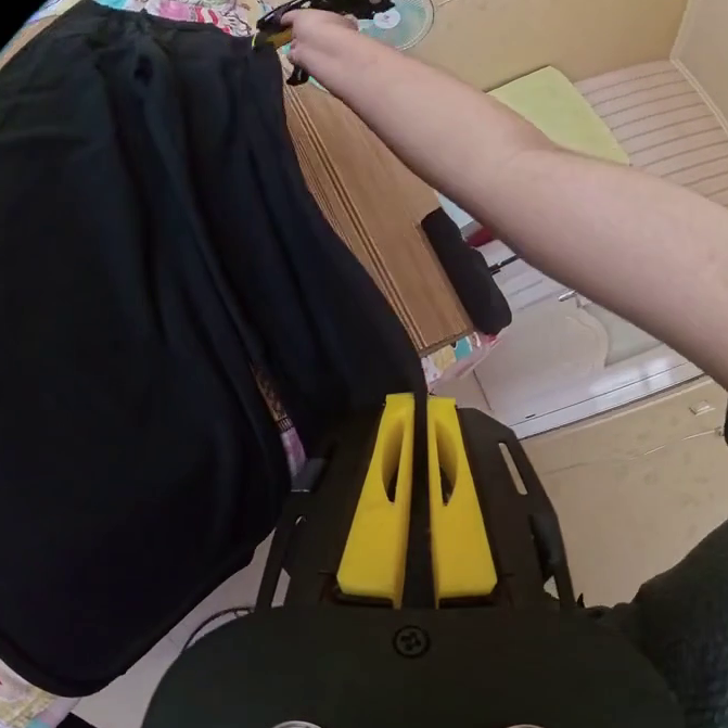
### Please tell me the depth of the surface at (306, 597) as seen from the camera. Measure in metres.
Roughly 0.054 metres.

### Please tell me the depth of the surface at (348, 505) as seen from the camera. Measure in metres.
Roughly 0.076 metres.

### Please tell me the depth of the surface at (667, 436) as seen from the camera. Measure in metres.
Roughly 0.797 metres.

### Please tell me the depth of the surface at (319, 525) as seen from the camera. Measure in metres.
Roughly 0.071 metres.

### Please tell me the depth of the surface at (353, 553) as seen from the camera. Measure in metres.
Roughly 0.063 metres.

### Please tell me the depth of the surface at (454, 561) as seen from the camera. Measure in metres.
Roughly 0.058 metres.

